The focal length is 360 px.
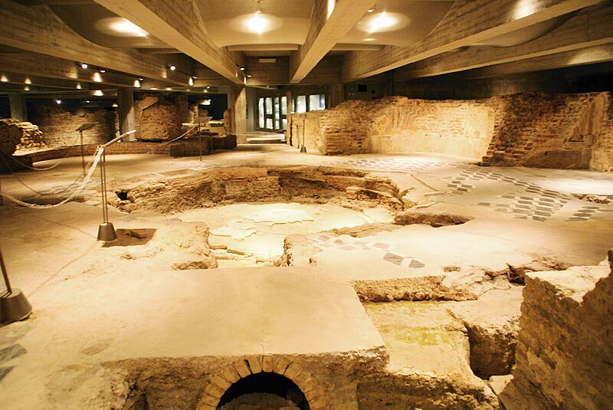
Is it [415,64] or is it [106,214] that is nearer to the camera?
[106,214]

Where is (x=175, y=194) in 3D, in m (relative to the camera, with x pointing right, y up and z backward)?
(-3.53, 0.29, -9.81)

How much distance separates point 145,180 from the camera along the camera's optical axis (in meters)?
9.34

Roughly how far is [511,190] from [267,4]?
6725mm

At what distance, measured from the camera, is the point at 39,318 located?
9.93ft

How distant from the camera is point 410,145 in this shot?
48.5 ft

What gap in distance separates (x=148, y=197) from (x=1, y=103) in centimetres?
2496

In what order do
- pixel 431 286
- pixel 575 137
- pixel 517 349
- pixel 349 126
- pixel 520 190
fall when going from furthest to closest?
pixel 349 126 > pixel 575 137 > pixel 520 190 > pixel 431 286 > pixel 517 349

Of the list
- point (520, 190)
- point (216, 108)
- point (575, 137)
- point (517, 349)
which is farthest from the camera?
point (216, 108)

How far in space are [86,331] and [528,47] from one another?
11722mm

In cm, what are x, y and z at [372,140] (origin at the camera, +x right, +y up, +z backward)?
(264, 257, -1446)

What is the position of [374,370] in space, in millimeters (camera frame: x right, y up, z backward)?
(493, -1203, -2637)

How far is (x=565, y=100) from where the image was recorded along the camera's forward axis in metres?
10.3

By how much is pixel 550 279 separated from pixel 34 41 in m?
10.2

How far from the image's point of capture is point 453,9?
325 inches

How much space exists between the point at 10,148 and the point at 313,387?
41.3 ft

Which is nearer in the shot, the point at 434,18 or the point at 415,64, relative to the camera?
the point at 434,18

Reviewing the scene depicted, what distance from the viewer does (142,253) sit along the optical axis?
448 centimetres

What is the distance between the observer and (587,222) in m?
5.46

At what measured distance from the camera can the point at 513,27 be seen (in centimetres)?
706

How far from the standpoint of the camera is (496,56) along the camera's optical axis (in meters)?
10.8

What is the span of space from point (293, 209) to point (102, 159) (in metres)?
5.67
